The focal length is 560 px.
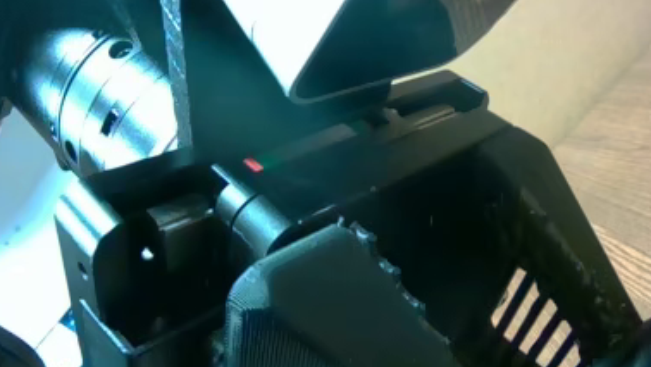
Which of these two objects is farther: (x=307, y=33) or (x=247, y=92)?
(x=247, y=92)

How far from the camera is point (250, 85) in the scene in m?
0.108

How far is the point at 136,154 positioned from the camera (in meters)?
0.129

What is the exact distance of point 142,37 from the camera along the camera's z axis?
13.5cm

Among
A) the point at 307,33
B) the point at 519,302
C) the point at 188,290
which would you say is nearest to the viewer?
the point at 307,33

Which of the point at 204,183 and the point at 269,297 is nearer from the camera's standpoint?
the point at 269,297

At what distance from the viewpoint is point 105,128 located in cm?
13.5

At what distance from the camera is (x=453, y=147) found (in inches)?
4.45

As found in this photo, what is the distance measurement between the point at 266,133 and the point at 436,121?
0.039 metres

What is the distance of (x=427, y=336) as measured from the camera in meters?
0.082

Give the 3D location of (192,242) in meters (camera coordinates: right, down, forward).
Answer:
(-0.021, 0.010, 0.092)

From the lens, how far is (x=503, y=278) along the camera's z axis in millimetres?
118

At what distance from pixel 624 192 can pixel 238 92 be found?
66.1cm

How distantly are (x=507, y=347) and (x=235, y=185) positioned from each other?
7.8 cm

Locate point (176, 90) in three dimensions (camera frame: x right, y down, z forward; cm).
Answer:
(-2.6, -1.6, 10.4)

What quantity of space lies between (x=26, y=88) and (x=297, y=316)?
0.401ft

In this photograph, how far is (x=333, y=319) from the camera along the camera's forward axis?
0.078m

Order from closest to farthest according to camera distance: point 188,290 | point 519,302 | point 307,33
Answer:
point 307,33 < point 188,290 < point 519,302

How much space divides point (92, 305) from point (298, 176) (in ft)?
0.127

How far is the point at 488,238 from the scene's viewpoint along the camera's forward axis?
0.117 metres

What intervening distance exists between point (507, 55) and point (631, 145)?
245 mm

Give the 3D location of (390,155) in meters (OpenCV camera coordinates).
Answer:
(0.013, -0.005, 0.107)
